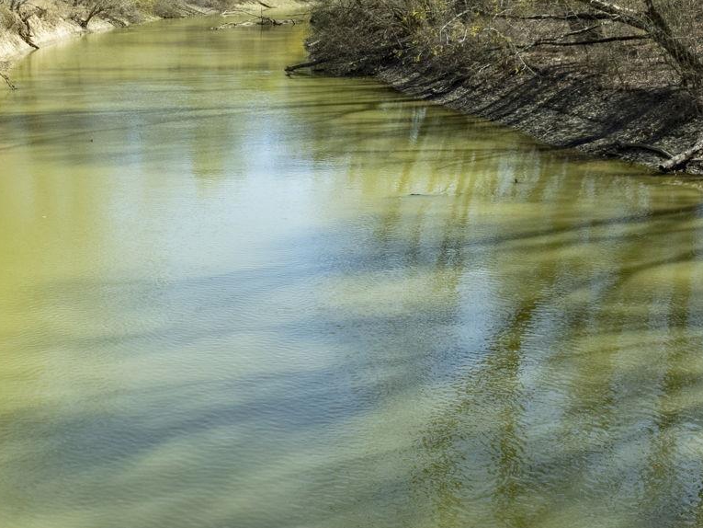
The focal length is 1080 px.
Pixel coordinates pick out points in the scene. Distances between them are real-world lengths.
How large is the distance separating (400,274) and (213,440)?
5096 mm

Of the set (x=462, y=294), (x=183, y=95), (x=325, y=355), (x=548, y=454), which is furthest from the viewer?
(x=183, y=95)

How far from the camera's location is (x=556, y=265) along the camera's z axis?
13625 millimetres

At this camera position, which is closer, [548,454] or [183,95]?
[548,454]

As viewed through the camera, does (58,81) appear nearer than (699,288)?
No

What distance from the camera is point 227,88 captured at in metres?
28.4

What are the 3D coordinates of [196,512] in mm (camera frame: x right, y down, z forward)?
(-1069, 1706, 7321)

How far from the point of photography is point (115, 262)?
1292 centimetres

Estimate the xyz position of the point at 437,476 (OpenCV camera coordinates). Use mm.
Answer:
(601, 1558, 8105)

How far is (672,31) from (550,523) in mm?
14874

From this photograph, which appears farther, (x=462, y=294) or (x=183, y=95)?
(x=183, y=95)

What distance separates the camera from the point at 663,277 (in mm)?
13128

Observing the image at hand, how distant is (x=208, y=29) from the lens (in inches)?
1898

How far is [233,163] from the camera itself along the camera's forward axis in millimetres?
19008

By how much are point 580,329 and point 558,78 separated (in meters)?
13.9

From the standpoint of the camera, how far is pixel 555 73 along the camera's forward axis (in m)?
24.6

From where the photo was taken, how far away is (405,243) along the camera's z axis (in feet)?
47.6

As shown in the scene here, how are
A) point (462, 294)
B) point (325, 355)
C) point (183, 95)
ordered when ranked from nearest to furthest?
point (325, 355)
point (462, 294)
point (183, 95)

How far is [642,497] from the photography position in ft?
26.0

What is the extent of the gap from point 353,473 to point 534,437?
162 cm

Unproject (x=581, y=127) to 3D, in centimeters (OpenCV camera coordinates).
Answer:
(423, -257, 2164)

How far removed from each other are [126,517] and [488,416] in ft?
10.9

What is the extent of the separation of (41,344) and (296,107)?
52.6ft
